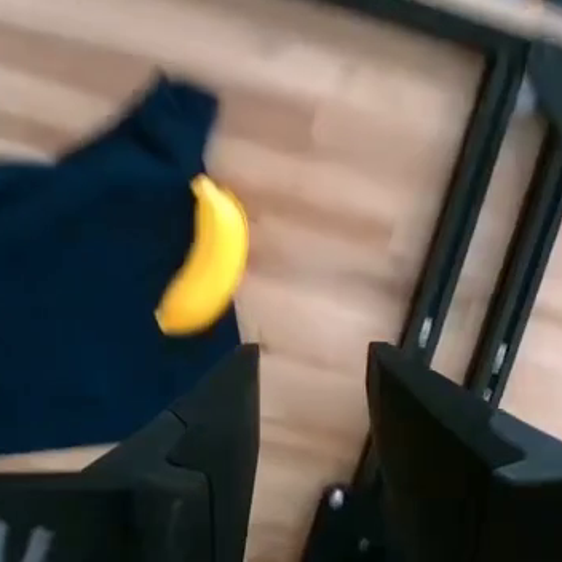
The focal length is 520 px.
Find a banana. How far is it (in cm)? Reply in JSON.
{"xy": [201, 254], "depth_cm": 31.7}
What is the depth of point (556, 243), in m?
0.339
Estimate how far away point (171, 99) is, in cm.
32.0
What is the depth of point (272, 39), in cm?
33.4
